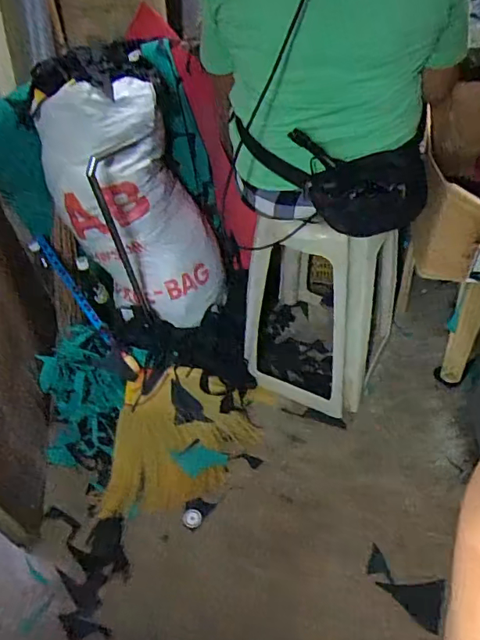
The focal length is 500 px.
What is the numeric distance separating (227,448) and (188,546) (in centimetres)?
25.3

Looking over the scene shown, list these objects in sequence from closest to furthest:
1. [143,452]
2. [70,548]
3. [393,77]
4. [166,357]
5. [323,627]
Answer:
[393,77]
[323,627]
[70,548]
[143,452]
[166,357]

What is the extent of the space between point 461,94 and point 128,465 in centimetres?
112.6

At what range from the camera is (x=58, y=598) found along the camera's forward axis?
1.088m

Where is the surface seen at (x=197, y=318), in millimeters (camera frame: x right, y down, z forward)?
(-126, -3, 1492)

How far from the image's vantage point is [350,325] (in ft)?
3.939

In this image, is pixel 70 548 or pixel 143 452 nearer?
pixel 70 548

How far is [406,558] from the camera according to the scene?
1.094 m

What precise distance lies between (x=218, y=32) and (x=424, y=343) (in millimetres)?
971

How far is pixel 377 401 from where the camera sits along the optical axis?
134.3cm

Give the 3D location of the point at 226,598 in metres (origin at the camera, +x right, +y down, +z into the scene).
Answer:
(-0.029, 0.585, 1.061)

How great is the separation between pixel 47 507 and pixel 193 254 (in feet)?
2.488

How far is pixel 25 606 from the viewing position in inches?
42.79

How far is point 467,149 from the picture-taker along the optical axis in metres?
1.120

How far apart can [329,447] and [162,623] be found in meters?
0.550

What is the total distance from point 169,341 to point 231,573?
0.629 meters

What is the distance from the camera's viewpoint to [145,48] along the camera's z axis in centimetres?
147.2

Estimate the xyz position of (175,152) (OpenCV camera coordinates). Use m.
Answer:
(-0.194, -0.505, 1.517)

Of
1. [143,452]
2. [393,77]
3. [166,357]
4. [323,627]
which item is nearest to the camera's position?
[393,77]

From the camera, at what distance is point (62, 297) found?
1589 mm

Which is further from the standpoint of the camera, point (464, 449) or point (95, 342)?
point (95, 342)

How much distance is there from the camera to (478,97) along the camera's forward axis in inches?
40.00

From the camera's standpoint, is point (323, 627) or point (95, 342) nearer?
point (323, 627)
